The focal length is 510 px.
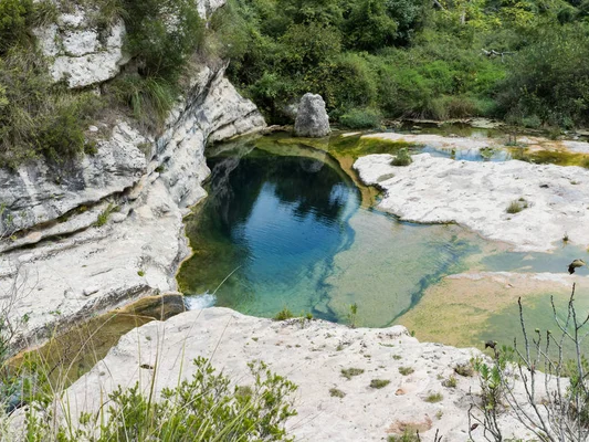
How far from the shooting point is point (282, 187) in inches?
692

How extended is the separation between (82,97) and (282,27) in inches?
773

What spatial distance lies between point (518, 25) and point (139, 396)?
34157 mm

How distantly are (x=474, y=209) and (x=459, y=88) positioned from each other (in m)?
15.3

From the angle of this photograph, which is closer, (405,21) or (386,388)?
(386,388)

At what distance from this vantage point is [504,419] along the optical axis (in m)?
5.20

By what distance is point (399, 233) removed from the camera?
13.2 meters

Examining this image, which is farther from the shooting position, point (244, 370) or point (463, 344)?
point (463, 344)

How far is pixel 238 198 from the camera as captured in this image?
16.5 m

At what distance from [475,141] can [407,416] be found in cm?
1691

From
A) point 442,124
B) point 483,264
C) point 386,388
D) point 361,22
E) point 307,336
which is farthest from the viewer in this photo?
point 361,22

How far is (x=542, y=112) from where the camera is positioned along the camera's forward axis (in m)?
23.2

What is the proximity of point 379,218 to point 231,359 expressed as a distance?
27.1 feet

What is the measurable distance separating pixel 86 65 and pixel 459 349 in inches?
379

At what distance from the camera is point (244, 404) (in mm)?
3082

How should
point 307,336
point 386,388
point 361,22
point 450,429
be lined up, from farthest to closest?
1. point 361,22
2. point 307,336
3. point 386,388
4. point 450,429

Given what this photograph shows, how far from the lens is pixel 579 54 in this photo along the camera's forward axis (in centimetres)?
2265

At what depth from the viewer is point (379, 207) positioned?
593 inches

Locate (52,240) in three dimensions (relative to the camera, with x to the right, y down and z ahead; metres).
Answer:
(-4.52, 0.36, 9.49)

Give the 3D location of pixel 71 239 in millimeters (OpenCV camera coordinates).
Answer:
(-4251, 347, 9685)

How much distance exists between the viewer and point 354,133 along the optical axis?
77.5ft

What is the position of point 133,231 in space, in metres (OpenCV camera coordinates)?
(-3.45, 0.22, 10.90)

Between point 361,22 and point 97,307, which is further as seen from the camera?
point 361,22
